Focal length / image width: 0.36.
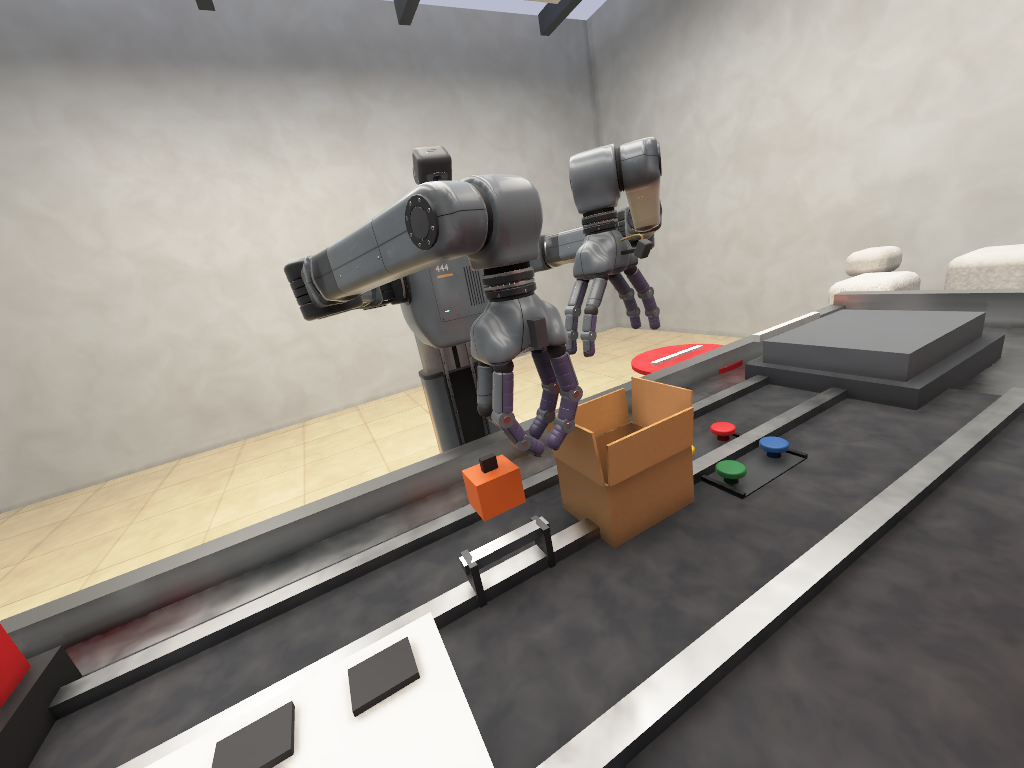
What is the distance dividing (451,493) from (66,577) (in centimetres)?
319.4

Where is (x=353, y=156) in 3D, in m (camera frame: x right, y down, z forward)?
(-1.750, -2.512, 4.357)

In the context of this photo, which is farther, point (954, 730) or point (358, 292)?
point (358, 292)

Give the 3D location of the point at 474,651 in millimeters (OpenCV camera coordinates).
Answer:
(-44, 313, 461)

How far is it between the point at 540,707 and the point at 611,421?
431 millimetres

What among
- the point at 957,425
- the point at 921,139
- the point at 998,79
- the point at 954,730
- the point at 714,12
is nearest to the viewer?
the point at 954,730

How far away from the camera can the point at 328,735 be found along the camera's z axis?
0.225 m

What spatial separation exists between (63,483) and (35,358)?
1.200 meters

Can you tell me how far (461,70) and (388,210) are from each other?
561.2 centimetres

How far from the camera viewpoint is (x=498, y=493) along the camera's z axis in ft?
1.605

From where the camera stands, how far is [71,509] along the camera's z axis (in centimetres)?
339.8

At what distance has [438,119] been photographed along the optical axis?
4686 millimetres

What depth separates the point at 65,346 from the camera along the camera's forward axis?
3.595 m

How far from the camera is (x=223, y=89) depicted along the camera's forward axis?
3765 mm

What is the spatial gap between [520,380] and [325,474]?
230.6 cm

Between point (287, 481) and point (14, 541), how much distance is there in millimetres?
2051

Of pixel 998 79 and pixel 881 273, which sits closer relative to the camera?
pixel 881 273

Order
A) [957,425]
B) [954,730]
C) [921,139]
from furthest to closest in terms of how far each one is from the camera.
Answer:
[921,139]
[957,425]
[954,730]

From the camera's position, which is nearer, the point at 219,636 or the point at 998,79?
the point at 219,636

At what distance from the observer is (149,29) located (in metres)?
3.470

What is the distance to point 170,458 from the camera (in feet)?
13.463

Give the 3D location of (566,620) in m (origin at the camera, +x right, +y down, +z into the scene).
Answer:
(0.066, 0.287, 0.478)

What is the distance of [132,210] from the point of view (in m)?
3.632
